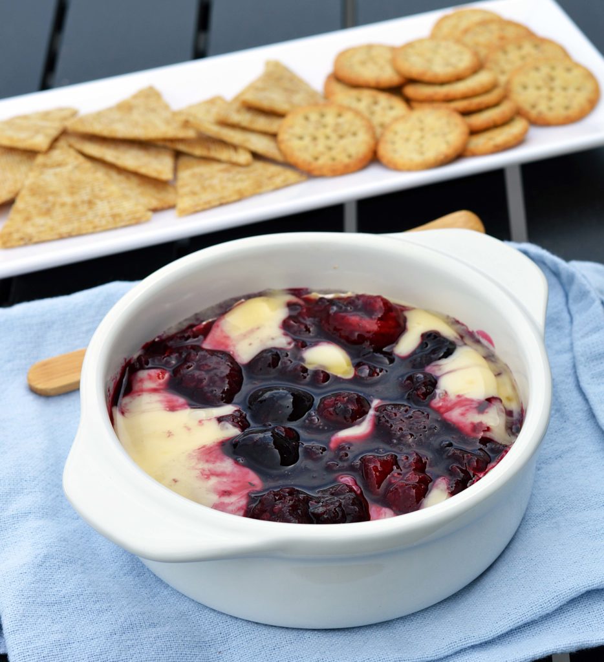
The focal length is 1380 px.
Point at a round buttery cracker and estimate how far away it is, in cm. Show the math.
Position in the image: (326, 139)
Opposite edges: (277, 135), (375, 143)
Size in the image = √((375 - 277)² + (143 - 135)²) = 98 px
Real size ≈ 5.0 cm
Distance = focal length × real size / size in the image = 1380 × 5.0 / 98 = 70.4 cm
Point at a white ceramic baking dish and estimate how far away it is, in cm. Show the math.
Position in the image: (325, 551)
Opposite edges: (119, 544), (544, 309)
Size in the image = √((544 - 119)² + (544 - 309)²) = 486 px
Real size ≈ 15.5 cm
Distance = focal length × real size / size in the image = 1380 × 15.5 / 486 = 44.0 cm
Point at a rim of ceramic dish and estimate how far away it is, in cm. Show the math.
Position in the image: (286, 530)
Opposite edges: (84, 405), (544, 424)
Size in the image = √((544 - 84)² + (424 - 405)²) = 460 px
Real size ≈ 14.5 cm
Distance = focal length × real size / size in the image = 1380 × 14.5 / 460 = 43.5 cm
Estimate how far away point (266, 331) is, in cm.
50.2
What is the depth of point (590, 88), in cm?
73.3
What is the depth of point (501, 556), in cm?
46.8
